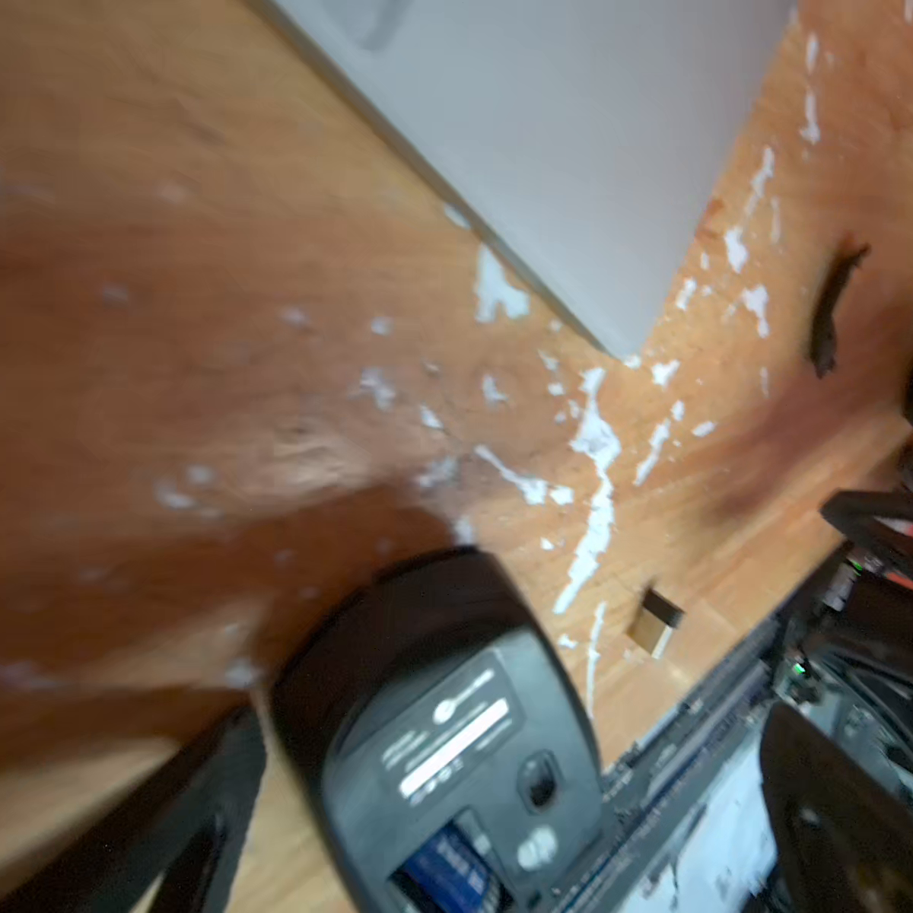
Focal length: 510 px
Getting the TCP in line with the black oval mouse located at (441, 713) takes 1 cm to the left and 1 cm up.
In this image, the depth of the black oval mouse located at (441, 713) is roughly 9 cm.
